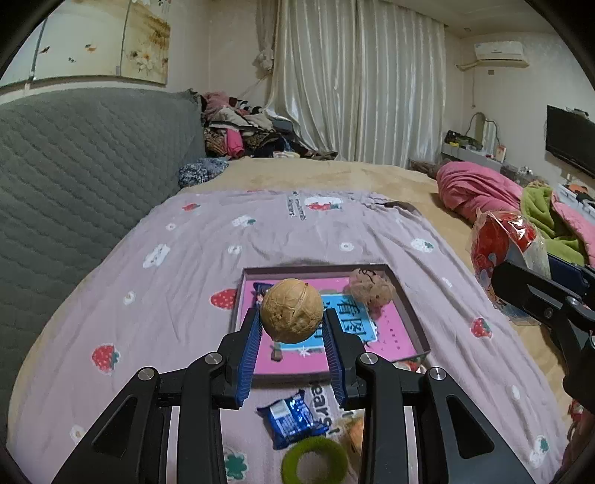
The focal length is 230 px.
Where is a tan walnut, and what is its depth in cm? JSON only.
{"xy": [292, 311], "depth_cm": 10.8}
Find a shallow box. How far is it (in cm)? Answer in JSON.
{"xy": [406, 307], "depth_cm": 37.8}
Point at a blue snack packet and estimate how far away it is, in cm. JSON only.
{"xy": [290, 417], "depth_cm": 22.8}
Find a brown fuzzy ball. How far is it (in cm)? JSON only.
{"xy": [369, 287], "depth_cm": 38.8}
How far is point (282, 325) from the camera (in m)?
0.107
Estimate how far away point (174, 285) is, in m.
0.430
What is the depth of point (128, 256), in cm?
49.4
